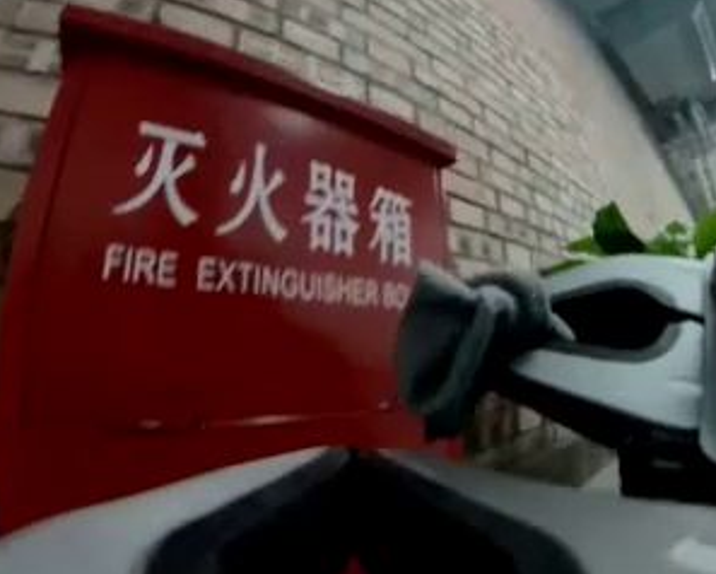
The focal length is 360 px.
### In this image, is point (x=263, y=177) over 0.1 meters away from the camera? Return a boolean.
true

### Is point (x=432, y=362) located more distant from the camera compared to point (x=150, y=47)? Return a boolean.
false

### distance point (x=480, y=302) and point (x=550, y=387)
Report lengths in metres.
0.044 meters

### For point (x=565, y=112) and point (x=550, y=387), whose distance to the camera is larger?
point (x=565, y=112)

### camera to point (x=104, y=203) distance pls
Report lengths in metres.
0.171 meters

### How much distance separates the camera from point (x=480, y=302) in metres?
0.138 meters

